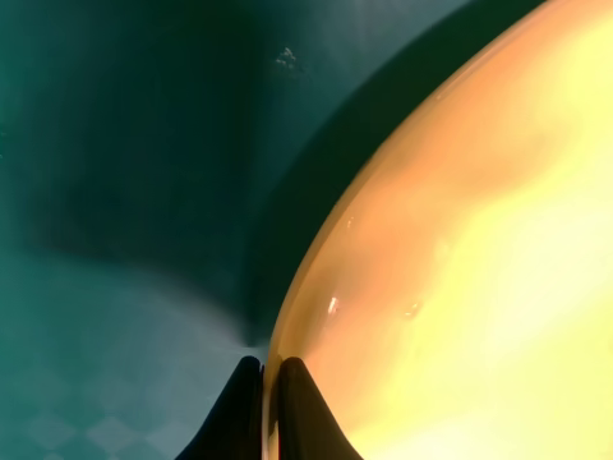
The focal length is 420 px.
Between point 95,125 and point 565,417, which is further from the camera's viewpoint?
point 565,417

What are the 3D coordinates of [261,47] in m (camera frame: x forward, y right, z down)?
(0.077, -0.009, -0.034)

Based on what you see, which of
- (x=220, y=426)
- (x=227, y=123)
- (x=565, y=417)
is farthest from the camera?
(x=565, y=417)

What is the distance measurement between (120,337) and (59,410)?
32 mm

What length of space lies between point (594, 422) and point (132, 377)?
0.132 m

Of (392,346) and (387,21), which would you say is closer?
(387,21)

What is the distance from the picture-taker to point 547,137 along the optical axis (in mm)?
88

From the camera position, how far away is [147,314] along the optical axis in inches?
3.87

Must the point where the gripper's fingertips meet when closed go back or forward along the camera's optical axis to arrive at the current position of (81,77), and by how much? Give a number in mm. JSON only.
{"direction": "back", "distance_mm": 20}

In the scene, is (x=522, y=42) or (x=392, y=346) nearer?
(x=522, y=42)

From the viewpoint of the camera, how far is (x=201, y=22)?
0.074m

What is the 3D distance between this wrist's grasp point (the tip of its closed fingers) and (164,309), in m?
0.029

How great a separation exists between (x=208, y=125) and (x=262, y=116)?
0.011 meters

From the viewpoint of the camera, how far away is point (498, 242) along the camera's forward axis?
98mm

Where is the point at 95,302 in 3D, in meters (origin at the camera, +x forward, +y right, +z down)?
(0.095, -0.051, 0.017)

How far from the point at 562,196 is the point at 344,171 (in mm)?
49

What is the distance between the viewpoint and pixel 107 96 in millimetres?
77

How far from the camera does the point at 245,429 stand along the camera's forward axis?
62 millimetres

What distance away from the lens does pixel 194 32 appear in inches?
2.94

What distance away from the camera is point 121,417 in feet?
0.365

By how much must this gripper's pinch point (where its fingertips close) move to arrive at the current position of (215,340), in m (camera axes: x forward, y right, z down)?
(0.009, -0.014, -0.006)

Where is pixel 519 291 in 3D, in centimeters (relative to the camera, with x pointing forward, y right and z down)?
(10.5, 5.1, 1.5)

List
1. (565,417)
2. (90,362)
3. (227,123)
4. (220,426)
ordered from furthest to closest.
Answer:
(565,417) > (90,362) > (227,123) > (220,426)

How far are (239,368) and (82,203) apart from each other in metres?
0.048

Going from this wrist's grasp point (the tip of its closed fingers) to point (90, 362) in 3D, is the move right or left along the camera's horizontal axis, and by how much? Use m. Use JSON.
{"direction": "left", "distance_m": 0.047}

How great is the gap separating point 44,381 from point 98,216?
5.2 cm

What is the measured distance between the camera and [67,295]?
0.093m
